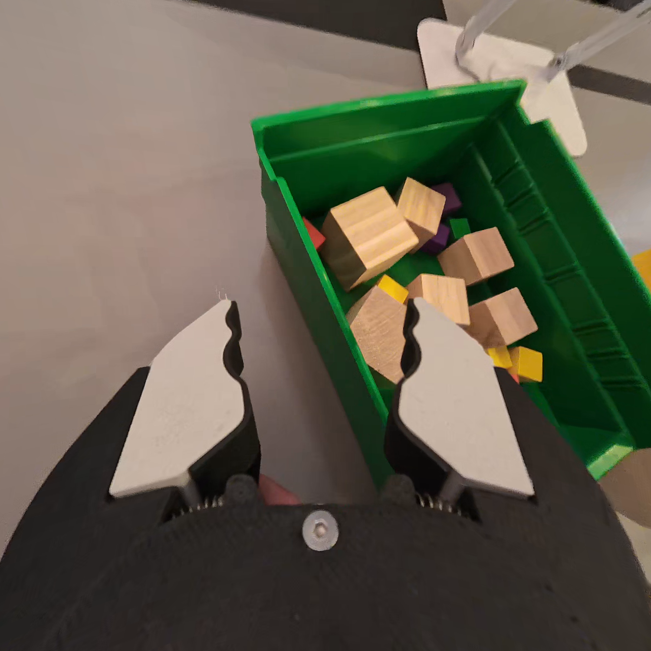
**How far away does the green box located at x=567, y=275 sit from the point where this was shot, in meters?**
0.234 meters.

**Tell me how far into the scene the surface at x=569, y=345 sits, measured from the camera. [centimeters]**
24.8 centimeters.

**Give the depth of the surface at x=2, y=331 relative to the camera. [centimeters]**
18.9 centimeters.

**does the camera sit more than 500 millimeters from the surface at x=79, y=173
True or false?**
False.

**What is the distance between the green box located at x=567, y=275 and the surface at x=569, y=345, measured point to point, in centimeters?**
5.8 centimeters.

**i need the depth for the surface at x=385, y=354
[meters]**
0.196 meters.

